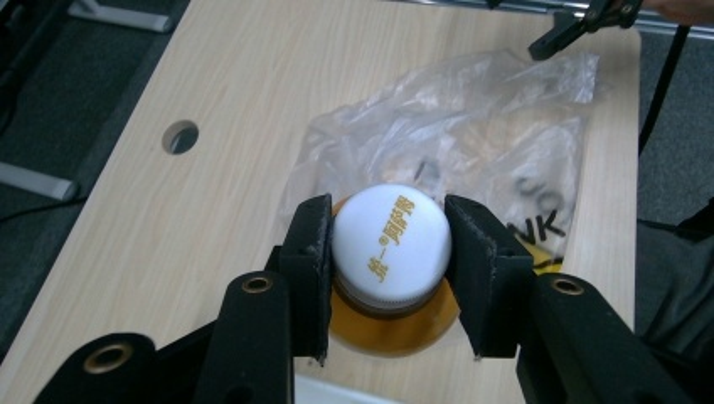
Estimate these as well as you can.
Is the spot at pixel (93, 310) further back in the scene than the spot at pixel (686, 56)? nope
Is the spot at pixel (206, 199) further back in the scene than the spot at pixel (529, 281)? yep
Is the spot at pixel (154, 287) further back in the scene than the spot at pixel (47, 39)? nope
Find the distance between the spot at pixel (600, 253) and the camera. 13.7 in
Tell me the distance between the spot at pixel (686, 56) and the spot at pixel (600, 253). 46.3 in
